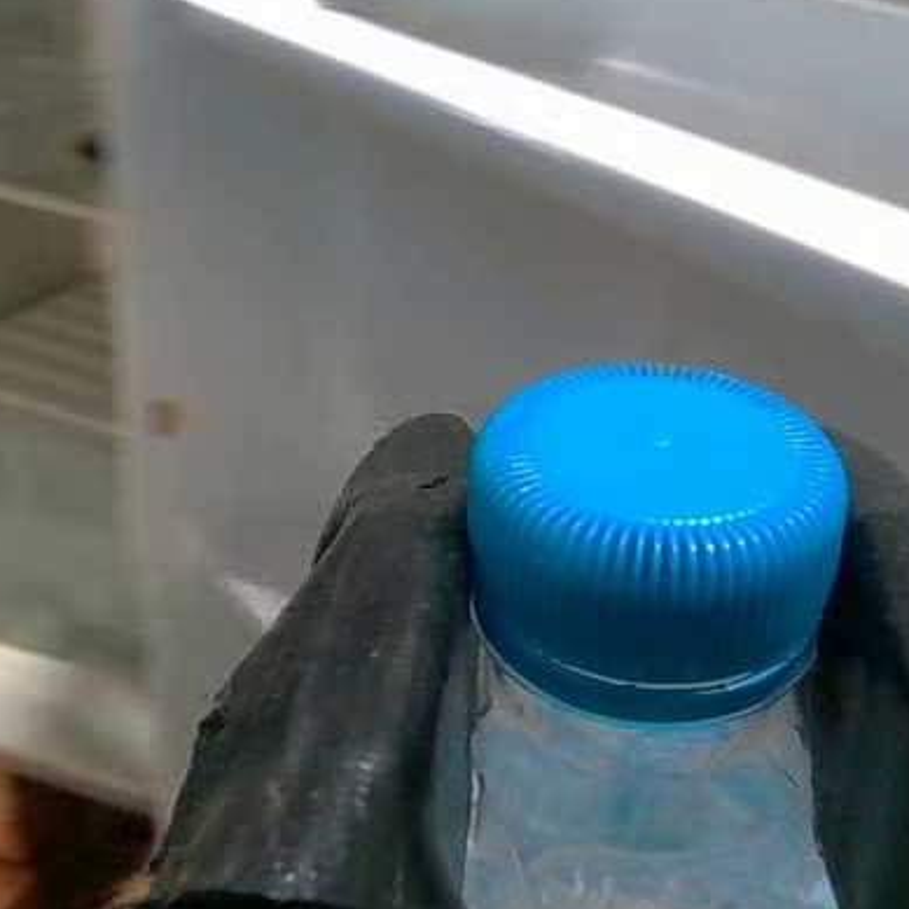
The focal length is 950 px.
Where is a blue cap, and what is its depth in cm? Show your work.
Position in the image: (655, 508)
Edges: (468, 528), (840, 562)
Size in the image = sqrt((840 - 468)^2 + (562 - 528)^2) = 374 px
True size ≈ 2.8 cm
Distance from the camera = focal length * true size / size in the image = 950 * 2.8 / 374 = 7.1 cm
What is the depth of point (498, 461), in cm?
7.3
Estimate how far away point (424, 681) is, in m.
0.060
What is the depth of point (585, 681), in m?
0.069
